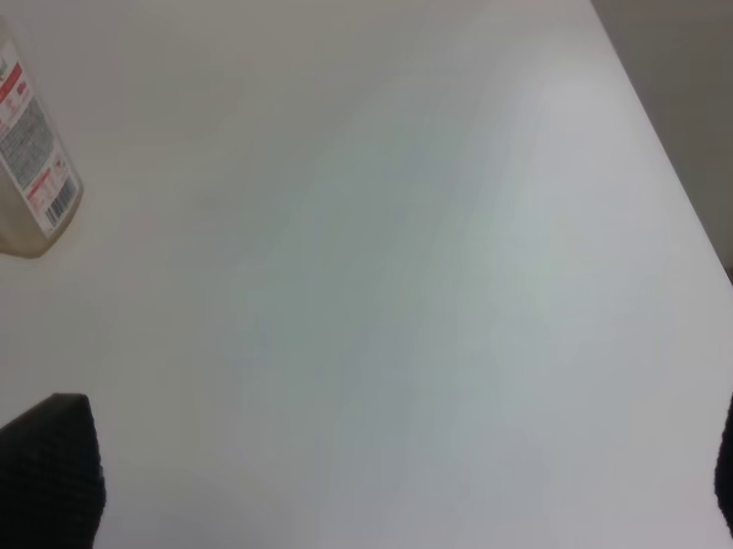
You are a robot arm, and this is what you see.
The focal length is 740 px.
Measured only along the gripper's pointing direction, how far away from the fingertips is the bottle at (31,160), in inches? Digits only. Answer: 11.1
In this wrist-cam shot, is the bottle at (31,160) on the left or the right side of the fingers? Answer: left
